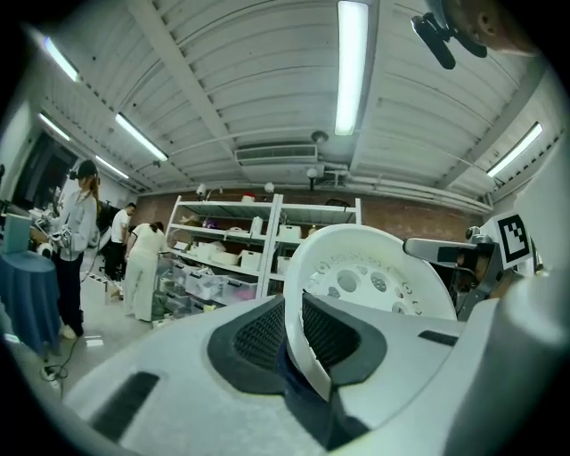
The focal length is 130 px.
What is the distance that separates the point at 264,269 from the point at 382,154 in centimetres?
236.3

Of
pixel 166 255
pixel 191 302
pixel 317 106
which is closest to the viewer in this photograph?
pixel 317 106

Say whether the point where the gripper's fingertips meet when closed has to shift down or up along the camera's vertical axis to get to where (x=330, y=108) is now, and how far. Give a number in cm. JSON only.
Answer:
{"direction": "up", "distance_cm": 145.9}

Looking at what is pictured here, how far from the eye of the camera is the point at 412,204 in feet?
6.527

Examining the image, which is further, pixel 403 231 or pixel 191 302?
pixel 403 231

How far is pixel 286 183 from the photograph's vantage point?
2334mm

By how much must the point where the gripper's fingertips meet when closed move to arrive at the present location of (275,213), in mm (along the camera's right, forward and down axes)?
(-189, 1509, -233)

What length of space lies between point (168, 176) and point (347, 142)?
14.538 ft

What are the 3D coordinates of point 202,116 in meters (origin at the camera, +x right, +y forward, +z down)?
(-1.104, 1.222, -1.408)

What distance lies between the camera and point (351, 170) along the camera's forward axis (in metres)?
1.954

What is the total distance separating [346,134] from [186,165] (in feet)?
10.795

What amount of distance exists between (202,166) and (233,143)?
49.11 inches

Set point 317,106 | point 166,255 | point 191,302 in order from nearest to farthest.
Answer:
point 317,106
point 191,302
point 166,255

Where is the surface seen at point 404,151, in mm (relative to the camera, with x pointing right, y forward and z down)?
(1722, 1509, -1155)

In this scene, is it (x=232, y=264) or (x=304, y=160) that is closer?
(x=232, y=264)

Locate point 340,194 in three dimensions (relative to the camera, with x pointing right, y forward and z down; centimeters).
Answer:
(88.5, 227.0, -59.4)

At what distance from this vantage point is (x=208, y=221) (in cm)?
197.9

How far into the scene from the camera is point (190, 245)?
6.738 ft

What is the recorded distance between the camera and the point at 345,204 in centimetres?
154.1

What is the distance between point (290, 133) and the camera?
1676mm

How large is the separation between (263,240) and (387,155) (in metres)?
2.244

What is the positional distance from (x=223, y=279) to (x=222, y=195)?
1894 millimetres

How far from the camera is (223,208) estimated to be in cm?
198.8

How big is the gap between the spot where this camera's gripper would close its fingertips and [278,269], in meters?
1.502

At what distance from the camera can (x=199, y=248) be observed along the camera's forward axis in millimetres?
1668

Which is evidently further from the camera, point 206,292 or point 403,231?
point 403,231

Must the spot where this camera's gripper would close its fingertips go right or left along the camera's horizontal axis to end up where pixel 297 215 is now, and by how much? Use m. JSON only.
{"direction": "right", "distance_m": 0.094}
